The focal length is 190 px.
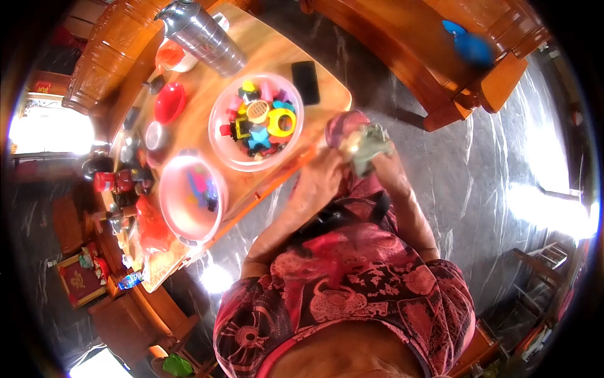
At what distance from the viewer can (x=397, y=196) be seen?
1.041 ft

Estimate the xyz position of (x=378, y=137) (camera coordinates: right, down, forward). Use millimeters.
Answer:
(115, -78, 267)

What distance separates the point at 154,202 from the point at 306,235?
0.760 m

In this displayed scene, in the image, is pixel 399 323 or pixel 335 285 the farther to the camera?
pixel 335 285

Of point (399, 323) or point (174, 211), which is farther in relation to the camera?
point (174, 211)

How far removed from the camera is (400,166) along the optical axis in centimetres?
28.9

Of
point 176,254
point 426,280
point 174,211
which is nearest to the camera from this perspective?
point 426,280

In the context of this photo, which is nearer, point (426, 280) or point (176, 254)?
point (426, 280)

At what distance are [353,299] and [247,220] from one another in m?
1.113

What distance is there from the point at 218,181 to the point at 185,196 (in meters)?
0.199

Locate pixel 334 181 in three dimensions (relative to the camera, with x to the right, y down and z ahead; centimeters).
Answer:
(5.3, -1.3, 30.5)

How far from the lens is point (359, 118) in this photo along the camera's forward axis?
1.397 ft

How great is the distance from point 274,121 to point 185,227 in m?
0.481

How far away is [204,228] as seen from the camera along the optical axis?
62.9cm

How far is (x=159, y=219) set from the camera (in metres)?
0.696

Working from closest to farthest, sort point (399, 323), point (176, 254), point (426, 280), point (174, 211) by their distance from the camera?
point (399, 323) → point (426, 280) → point (174, 211) → point (176, 254)

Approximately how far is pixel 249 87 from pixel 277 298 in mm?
533

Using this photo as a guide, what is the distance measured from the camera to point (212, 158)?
60.2 centimetres

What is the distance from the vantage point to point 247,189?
1.974ft

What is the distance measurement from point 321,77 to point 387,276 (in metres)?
0.557

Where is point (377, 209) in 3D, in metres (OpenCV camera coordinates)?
(0.168, 0.043, 0.403)

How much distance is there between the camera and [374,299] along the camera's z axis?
0.197 m

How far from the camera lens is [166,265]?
2.359 feet
